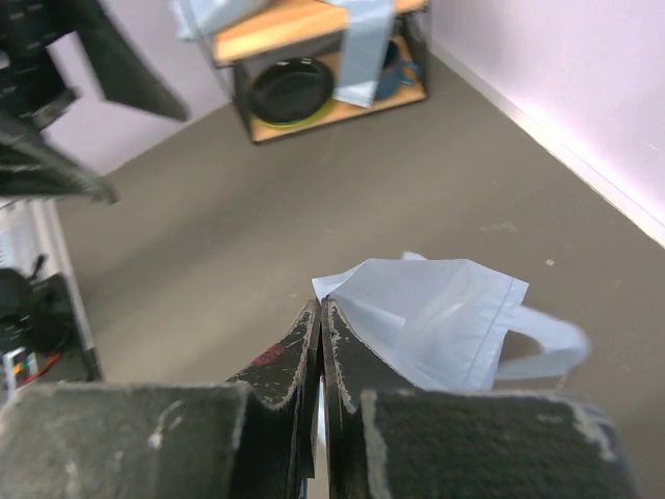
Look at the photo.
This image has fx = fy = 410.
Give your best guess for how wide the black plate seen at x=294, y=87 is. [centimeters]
Around 14.4 cm, I'd say.
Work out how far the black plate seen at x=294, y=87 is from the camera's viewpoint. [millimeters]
686 mm, roughly.
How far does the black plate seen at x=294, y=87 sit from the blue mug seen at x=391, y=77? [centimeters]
About 16.9 cm.
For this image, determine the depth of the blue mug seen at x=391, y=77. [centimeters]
The camera is 61.8 cm from the blue mug seen at x=391, y=77.
